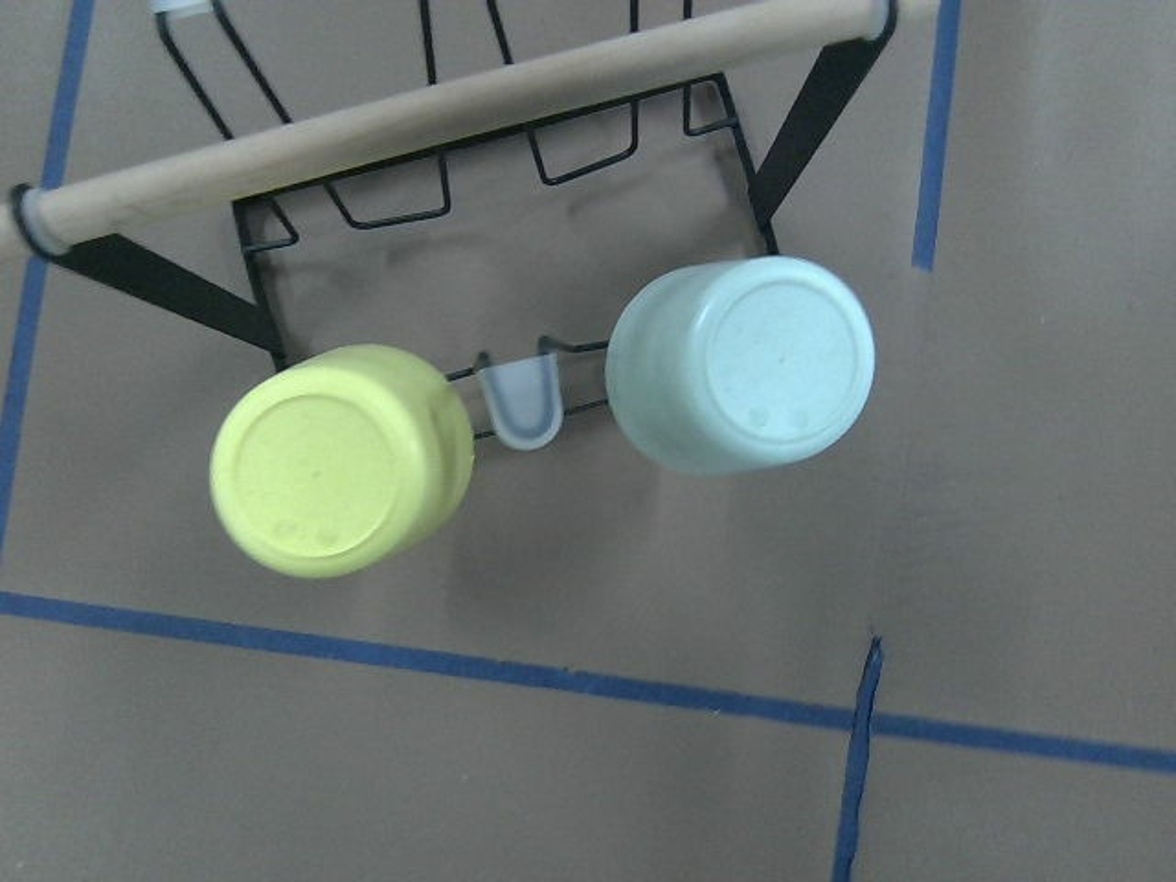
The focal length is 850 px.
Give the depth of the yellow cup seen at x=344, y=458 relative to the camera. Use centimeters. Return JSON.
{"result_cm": 23.1}
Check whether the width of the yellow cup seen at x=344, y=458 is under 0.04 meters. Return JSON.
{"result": false}
